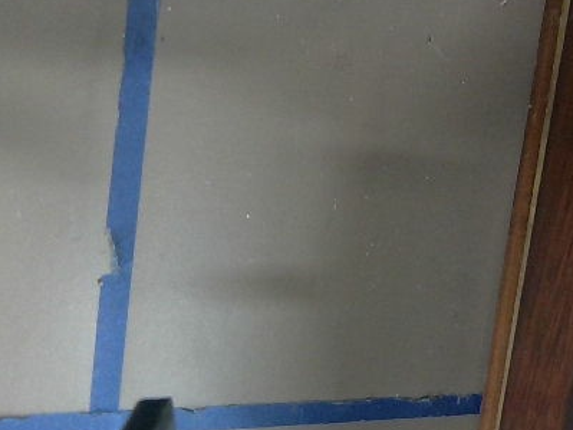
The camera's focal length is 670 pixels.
the spot at (302, 342) ↔ the spot at (312, 128) distance (centimeters) = 8
depth to the spot at (356, 248) (centimeters) = 26
camera depth of the spot at (71, 252) (centimeters) = 23
the spot at (356, 248) to the spot at (78, 378) straight line (centimeters) = 11
